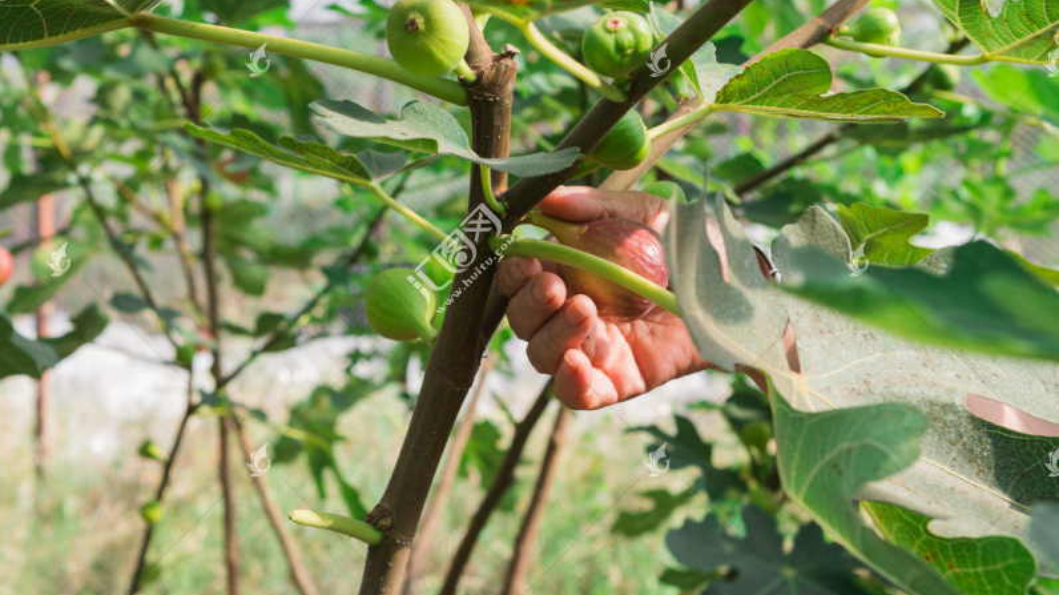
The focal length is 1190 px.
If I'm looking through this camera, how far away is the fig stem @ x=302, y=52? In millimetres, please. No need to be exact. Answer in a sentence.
The fig stem @ x=302, y=52 lies at roughly 534 millimeters from the camera.

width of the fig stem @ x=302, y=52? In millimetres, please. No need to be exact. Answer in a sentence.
The real-world width of the fig stem @ x=302, y=52 is close to 8 millimeters.

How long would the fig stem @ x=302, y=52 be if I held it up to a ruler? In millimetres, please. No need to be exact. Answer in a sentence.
The longest side of the fig stem @ x=302, y=52 is approximately 151 millimeters.

